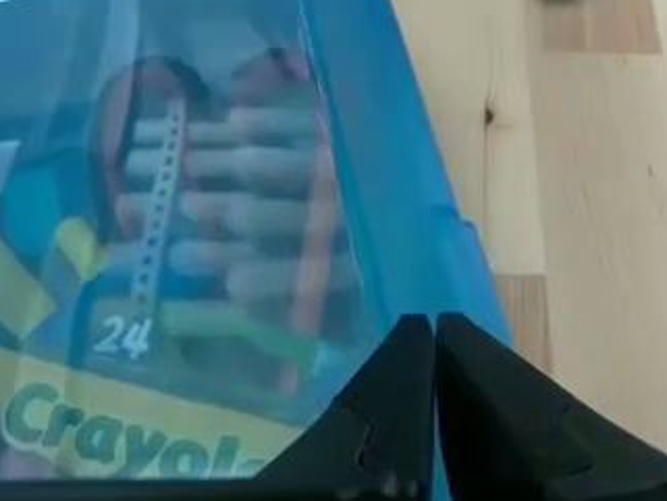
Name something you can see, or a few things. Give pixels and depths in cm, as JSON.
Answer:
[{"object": "yellow-green crayon box", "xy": [109, 435], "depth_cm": 16.6}]

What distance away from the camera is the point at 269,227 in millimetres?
182

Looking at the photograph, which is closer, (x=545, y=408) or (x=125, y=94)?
(x=545, y=408)

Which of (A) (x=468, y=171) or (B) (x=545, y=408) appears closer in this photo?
(B) (x=545, y=408)

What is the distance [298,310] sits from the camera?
174mm

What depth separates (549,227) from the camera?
18.3 centimetres

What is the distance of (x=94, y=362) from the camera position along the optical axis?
0.565 feet

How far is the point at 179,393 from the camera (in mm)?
169

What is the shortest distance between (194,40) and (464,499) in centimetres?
15.7

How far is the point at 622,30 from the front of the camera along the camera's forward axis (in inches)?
8.06

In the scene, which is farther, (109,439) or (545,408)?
(109,439)

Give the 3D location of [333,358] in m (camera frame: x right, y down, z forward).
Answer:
(0.000, 0.027, 0.168)

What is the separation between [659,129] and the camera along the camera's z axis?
0.192 m

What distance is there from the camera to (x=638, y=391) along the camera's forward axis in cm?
16.7

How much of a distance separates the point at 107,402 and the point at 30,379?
0.068 feet

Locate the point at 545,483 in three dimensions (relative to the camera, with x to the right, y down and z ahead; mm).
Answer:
(19, 20, 58)

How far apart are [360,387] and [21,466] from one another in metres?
0.118

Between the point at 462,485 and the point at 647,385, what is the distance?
10.1 centimetres
